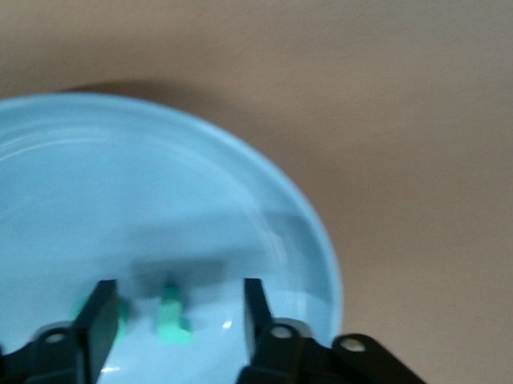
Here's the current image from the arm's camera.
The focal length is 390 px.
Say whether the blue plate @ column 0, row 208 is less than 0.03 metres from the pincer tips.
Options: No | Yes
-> No
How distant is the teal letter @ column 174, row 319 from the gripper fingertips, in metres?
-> 0.011 metres.
